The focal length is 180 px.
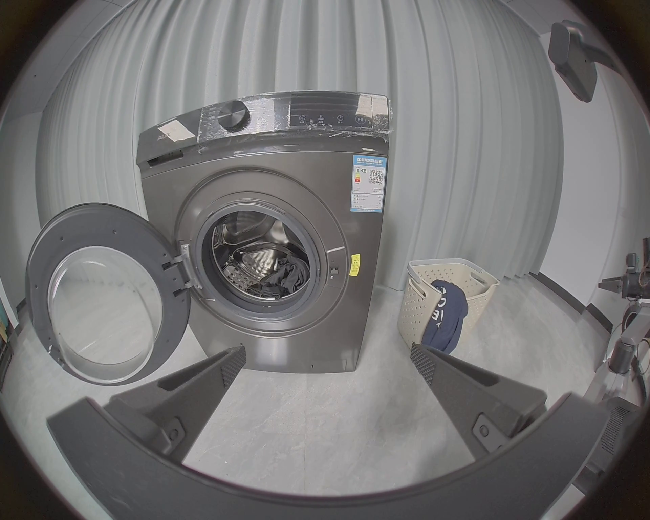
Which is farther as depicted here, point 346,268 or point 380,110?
point 346,268

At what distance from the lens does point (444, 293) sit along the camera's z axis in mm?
482

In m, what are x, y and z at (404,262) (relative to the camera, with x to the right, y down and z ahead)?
(0.473, 0.021, 0.998)

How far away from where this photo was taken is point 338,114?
0.258 meters

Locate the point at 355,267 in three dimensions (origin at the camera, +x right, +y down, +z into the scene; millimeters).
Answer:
(70, 20, 396)

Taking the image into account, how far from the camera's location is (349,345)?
0.515m

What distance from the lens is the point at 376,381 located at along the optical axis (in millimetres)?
567

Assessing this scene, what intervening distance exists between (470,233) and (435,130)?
70.3 centimetres

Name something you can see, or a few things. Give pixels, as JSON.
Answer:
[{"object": "broad curved bar", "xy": [326, 508]}, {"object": "round screw", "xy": [482, 430]}]

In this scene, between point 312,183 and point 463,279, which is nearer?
point 312,183

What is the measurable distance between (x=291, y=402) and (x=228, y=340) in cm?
30.3

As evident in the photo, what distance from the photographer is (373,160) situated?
0.981 ft

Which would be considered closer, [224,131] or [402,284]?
[224,131]

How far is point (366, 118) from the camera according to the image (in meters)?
0.260

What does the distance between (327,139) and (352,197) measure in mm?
119

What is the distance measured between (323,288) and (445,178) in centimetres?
90.9

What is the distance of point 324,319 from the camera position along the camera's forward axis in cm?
46.2

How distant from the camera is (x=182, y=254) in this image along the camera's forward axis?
37.1cm
